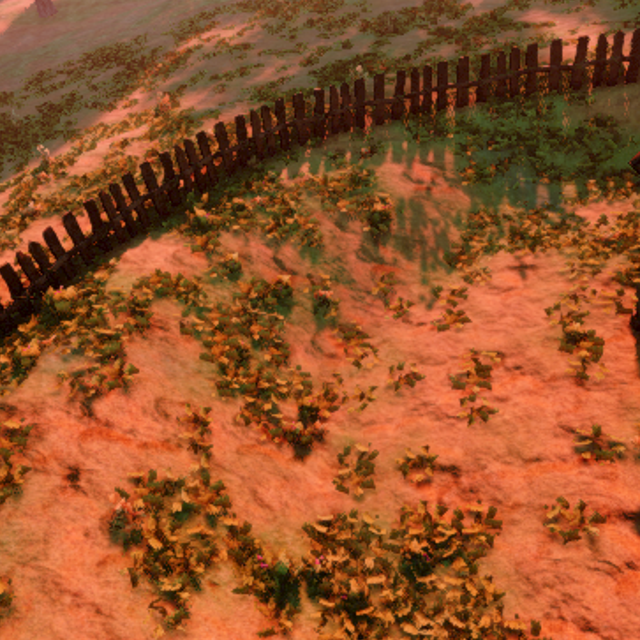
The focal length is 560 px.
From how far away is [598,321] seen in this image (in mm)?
11723

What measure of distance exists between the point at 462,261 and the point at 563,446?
5819 mm

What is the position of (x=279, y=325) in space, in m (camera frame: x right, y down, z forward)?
(-0.92, 0.19, 12.37)

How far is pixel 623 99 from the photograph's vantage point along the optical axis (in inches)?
657

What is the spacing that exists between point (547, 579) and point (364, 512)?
2920 millimetres

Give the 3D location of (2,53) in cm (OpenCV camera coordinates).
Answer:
(-2225, -1819, 4103)

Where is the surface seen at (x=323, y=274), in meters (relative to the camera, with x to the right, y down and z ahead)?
(0.04, -0.98, 13.67)

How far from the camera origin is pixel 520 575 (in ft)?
26.0

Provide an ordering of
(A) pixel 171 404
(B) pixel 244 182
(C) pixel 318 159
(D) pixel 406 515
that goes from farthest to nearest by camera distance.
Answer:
(C) pixel 318 159, (B) pixel 244 182, (A) pixel 171 404, (D) pixel 406 515

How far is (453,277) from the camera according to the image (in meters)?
13.9

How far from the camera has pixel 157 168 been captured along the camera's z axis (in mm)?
16102

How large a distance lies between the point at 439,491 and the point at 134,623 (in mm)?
5228

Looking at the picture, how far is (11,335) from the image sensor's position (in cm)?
998

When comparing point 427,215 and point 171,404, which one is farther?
point 427,215

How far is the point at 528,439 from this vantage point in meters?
9.78

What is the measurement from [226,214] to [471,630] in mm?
10321

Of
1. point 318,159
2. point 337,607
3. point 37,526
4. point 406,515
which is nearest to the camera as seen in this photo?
point 37,526

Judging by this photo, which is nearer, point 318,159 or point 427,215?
point 427,215

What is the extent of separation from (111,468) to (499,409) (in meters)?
6.86

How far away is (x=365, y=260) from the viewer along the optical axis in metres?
14.1

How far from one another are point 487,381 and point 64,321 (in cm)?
808

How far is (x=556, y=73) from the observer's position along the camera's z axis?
17.3 m

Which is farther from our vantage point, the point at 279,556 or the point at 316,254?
the point at 316,254
